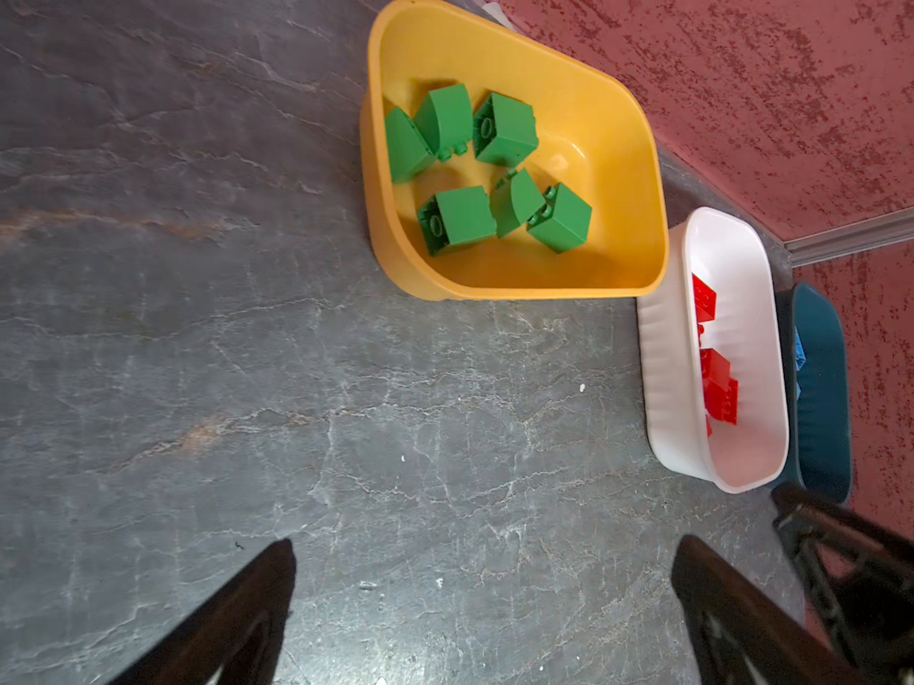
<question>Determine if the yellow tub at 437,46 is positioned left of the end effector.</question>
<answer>Yes.</answer>
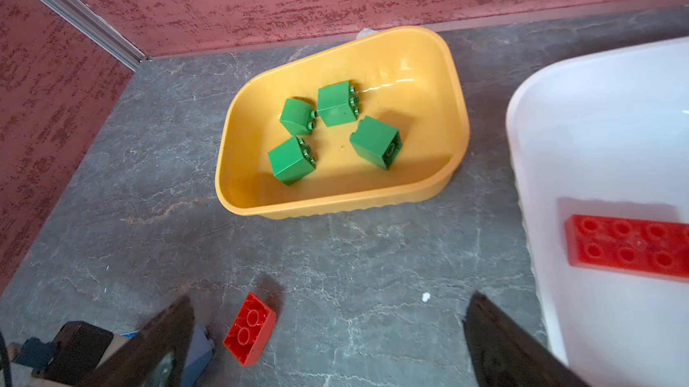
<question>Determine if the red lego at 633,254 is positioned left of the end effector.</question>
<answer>No.</answer>
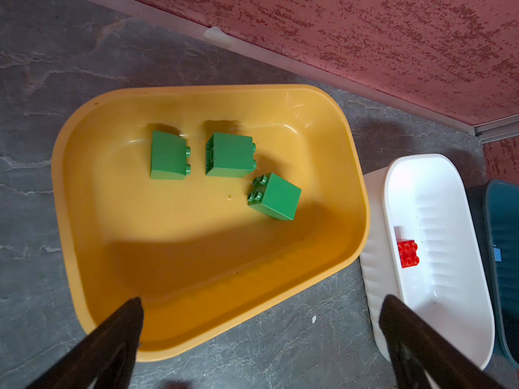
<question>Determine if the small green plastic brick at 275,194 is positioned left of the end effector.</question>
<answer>No.</answer>
